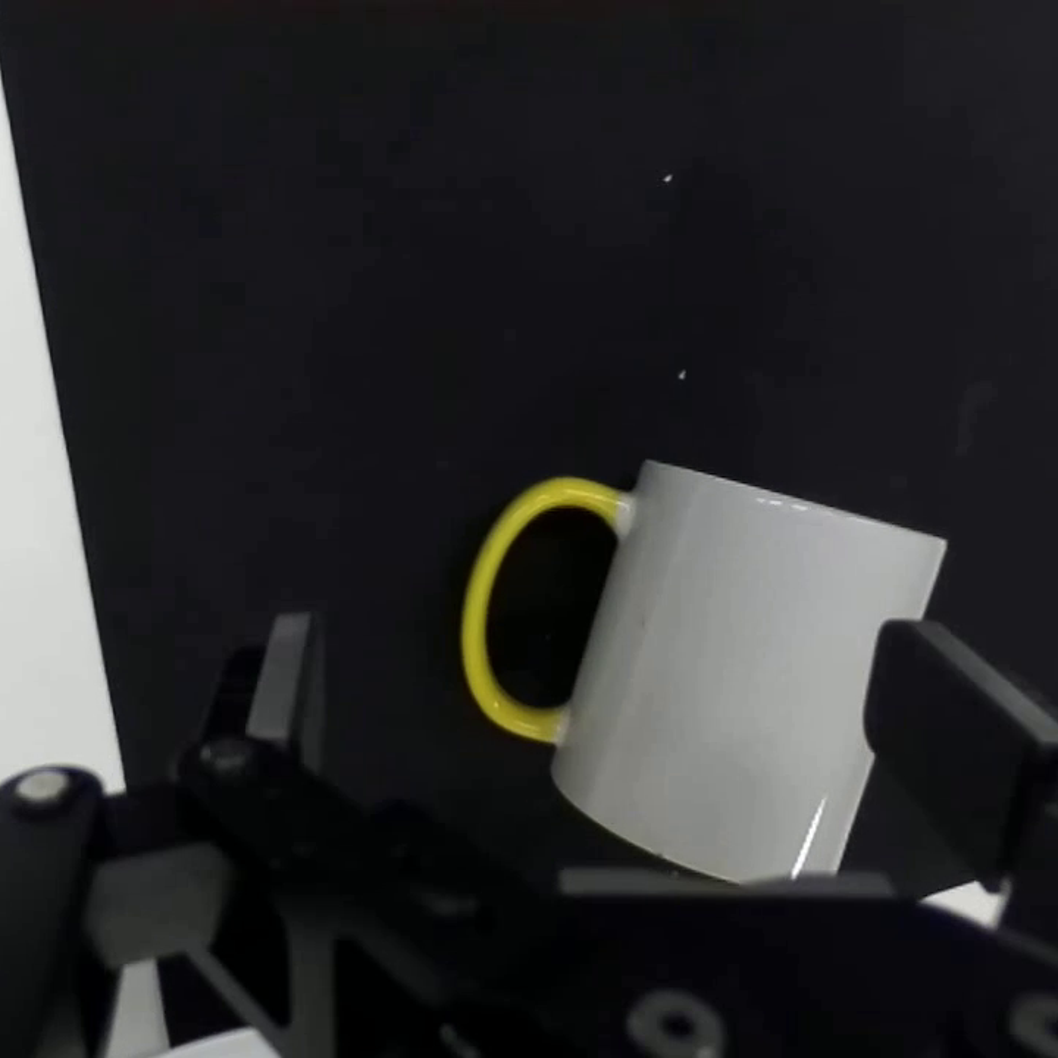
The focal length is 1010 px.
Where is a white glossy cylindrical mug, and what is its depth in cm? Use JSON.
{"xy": [713, 758], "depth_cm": 25.2}
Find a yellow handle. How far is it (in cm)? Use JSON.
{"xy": [557, 494], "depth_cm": 28.2}
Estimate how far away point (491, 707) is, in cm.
29.2
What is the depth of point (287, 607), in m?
0.288
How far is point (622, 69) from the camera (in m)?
0.281
